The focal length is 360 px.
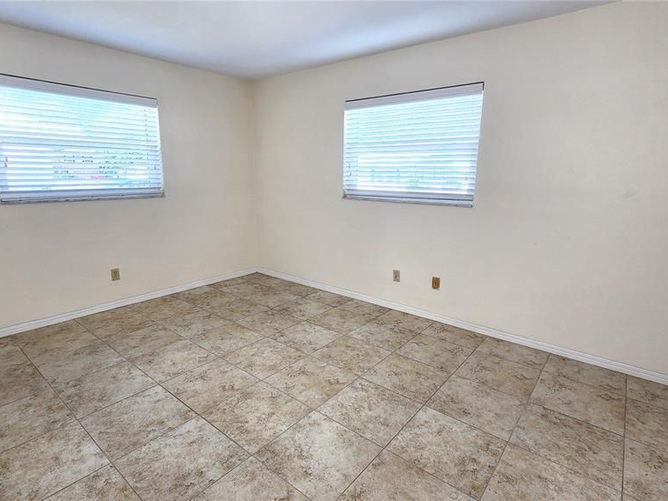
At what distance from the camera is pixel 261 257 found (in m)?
4.85

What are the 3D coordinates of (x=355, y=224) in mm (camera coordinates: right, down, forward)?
(212, -267, 3775)

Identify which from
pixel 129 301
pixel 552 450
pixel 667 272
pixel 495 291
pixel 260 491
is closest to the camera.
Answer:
pixel 260 491

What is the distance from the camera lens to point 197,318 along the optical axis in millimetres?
3290

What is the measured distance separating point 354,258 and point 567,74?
2287 millimetres

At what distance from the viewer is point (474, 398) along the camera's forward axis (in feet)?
7.30

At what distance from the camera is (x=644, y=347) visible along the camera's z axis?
2491 millimetres

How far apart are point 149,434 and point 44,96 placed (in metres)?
2.78

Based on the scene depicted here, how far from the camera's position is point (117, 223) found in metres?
3.38

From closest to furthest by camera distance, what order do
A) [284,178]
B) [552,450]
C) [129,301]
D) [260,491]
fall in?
[260,491]
[552,450]
[129,301]
[284,178]

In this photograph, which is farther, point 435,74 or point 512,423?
point 435,74

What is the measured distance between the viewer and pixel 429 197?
10.6ft

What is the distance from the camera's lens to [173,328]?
10.1 ft

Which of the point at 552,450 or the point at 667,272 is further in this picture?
the point at 667,272

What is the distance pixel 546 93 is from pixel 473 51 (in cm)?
64

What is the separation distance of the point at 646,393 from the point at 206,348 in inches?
116

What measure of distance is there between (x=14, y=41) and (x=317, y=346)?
3254 mm

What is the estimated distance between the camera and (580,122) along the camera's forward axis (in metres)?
2.50

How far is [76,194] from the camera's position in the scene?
3.07 m

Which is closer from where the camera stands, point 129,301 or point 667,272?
point 667,272

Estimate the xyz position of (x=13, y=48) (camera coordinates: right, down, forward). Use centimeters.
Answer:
(-241, -152, 260)

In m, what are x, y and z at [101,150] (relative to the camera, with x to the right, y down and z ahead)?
(-2.14, -0.91, 3.21)

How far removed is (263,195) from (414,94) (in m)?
2.25
